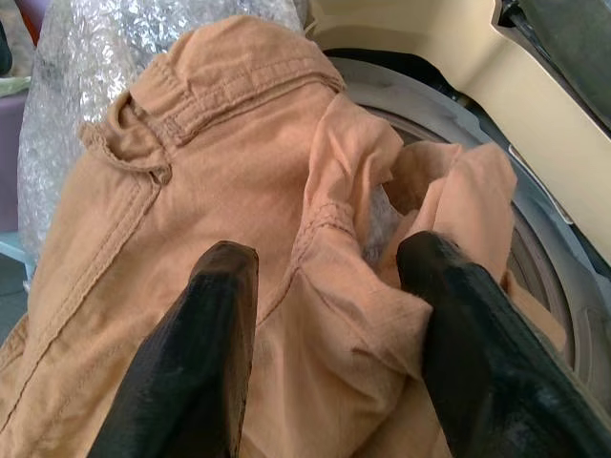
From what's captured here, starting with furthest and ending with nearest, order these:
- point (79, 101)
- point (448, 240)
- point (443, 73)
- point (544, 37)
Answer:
point (443, 73), point (544, 37), point (79, 101), point (448, 240)

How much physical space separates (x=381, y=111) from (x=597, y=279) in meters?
0.269

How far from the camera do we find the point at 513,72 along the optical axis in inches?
14.64

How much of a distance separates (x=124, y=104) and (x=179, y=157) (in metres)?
0.029

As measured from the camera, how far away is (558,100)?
345 mm

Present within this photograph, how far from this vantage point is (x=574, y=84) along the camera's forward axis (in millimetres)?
331

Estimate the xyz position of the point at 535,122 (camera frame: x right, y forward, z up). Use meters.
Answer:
(0.222, 0.372, 0.097)

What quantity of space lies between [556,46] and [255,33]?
31.7cm

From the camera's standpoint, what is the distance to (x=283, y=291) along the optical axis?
0.106 metres

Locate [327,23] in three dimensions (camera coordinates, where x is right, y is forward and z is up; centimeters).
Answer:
(2.1, 35.5, 18.4)

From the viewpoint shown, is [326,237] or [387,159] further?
[387,159]

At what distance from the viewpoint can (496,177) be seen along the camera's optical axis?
0.119 metres

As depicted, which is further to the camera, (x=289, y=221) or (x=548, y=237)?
(x=548, y=237)

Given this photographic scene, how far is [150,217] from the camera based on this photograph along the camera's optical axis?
12.4cm

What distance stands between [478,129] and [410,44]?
11.6cm

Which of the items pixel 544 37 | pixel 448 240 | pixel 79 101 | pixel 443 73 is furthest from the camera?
pixel 443 73

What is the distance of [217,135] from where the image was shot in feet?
0.420

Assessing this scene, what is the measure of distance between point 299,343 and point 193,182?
0.205ft

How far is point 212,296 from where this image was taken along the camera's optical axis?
0.069 metres

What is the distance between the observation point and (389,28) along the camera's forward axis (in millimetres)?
380

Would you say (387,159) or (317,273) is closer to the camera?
(317,273)

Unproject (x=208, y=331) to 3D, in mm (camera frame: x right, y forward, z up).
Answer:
(-16, 63, -18)
